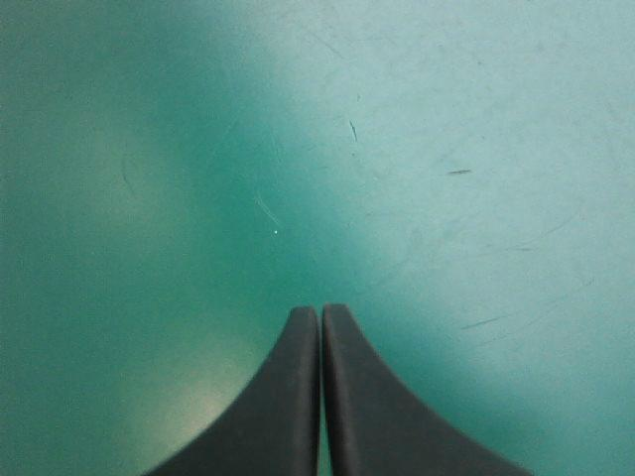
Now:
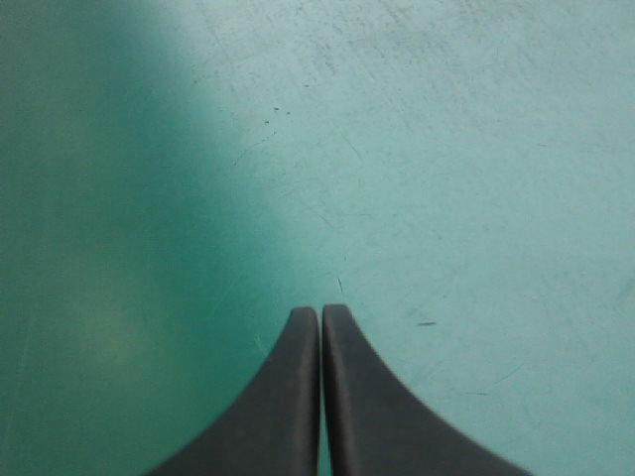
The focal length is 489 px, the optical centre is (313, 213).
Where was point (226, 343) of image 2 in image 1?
[223, 205]
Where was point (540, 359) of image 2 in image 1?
[598, 206]
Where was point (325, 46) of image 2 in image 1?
out of view
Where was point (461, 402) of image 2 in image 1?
[499, 259]
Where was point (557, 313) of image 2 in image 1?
[624, 151]
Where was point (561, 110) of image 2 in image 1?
out of view
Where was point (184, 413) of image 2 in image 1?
[183, 281]
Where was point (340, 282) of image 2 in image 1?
[354, 127]
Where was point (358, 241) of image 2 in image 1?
[375, 74]
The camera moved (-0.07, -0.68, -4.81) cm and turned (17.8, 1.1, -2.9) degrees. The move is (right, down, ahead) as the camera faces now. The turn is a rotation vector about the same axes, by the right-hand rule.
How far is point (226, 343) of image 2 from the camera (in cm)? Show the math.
Match in image 1: (223, 205)
Lens distortion: small
Without the rotation = (223, 205) rotated by (-17.8, -1.1, 2.9) degrees = (206, 356)
Shift in x = 206 - 226 = -20 px
Pixels from centre = 206 - 313 = -107 px
Depth = (focal length · move right - pixels from centre · move ahead) / shift = (489 · (-0.07) - (-107) · (-4.81)) / (-20) = (-34.23 - 514.67) / (-20) = -548.9 / (-20) = 27.4 cm
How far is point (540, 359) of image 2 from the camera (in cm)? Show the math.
Match in image 1: (598, 206)
Lens distortion: small
Without the rotation = (598, 206) rotated by (-17.8, -1.1, 2.9) degrees = (595, 377)
Shift in x = 595 - 540 = 55 px
Pixels from centre = 595 - 313 = 282 px
Depth = (focal length · move right - pixels from centre · move ahead) / shift = (489 · (-0.07) - 282 · (-4.81)) / 55 = (-34.23 - (-1356.42)) / 55 = 1322.19 / 55 = 24.0 cm
